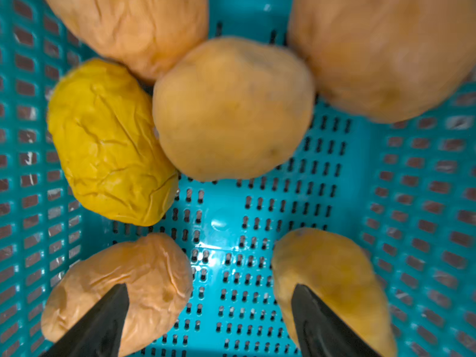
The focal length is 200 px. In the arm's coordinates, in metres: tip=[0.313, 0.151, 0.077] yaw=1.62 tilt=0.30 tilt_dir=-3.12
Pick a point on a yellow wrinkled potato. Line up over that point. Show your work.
Yellow wrinkled potato: pixel (111, 141)
Where the gripper would land: (209, 232)
Gap right in the image ≈ -0.047 m
Gap up in the image ≈ 0.065 m
Image right, in the arm's axes = (cos(yaw), sin(yaw)) = (cos(1.62), sin(1.62)) = (-0.049, 0.999)
Image up, in the arm's axes = (-sin(yaw), cos(yaw)) = (-0.999, -0.049)
Move = gap right × image right + gap up × image up = -0.047 × (-0.049, 0.999) + 0.065 × (-0.999, -0.049) = (-0.063, -0.050) m
Target = tip + move = (0.313, 0.151) + (-0.063, -0.050) = (0.250, 0.101) m
Distance to move = √((-0.063)² + (-0.050)²) = 0.080 m
Already lined up (within 0.02 m)? 0.080 ≥ 0.02, so no
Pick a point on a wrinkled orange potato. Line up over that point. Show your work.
Wrinkled orange potato: pixel (145, 276)
Where the gripper would land: (209, 232)
Gap right in the image ≈ -0.037 m
Gap up in the image ≈ -0.006 m
Image right, in the arm's axes = (cos(yaw), sin(yaw)) = (cos(1.62), sin(1.62)) = (-0.049, 0.999)
Image up, in the arm's axes = (-sin(yaw), cos(yaw)) = (-0.999, -0.049)
Move = gap right × image right + gap up × image up = -0.037 × (-0.049, 0.999) + (-0.006) × (-0.999, -0.049) = (0.008, -0.037) m
Target = tip + move = (0.313, 0.151) + (0.008, -0.037) = (0.321, 0.114) m
Distance to move = √(0.008² + (-0.037)²) = 0.038 m
Already lined up (within 0.02 m)? 0.038 ≥ 0.02, so no
